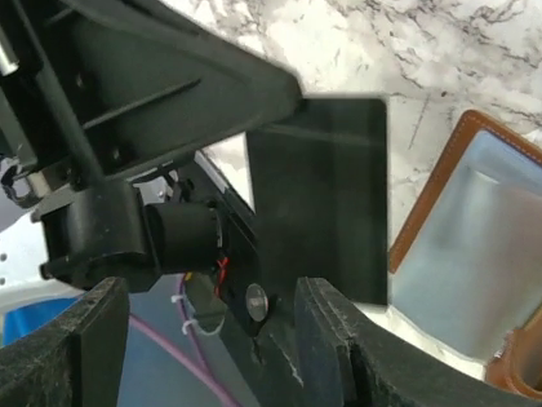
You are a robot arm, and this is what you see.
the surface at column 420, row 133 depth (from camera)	31.7 centimeters
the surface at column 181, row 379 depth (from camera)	59.3 centimeters
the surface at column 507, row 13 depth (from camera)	27.1 centimeters
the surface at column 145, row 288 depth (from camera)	44.9 centimeters
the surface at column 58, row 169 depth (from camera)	20.5 centimeters
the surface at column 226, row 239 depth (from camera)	48.3 centimeters
